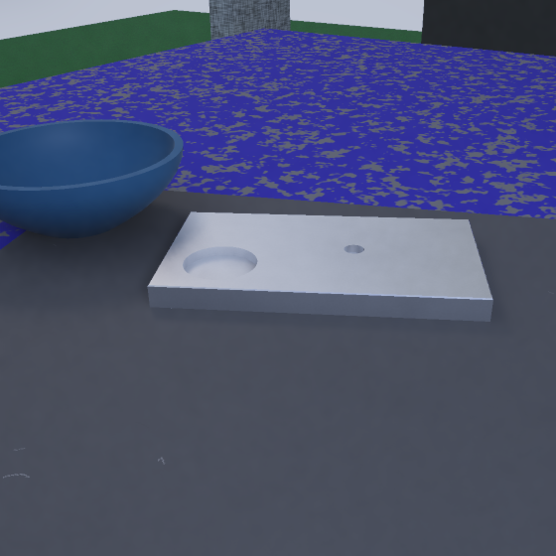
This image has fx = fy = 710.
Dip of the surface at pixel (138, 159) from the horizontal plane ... 50 deg
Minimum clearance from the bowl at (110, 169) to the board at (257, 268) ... 2 centimetres
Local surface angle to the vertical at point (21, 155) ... 31 deg
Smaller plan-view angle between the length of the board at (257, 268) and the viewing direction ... 83 deg
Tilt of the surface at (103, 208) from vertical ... 33 deg
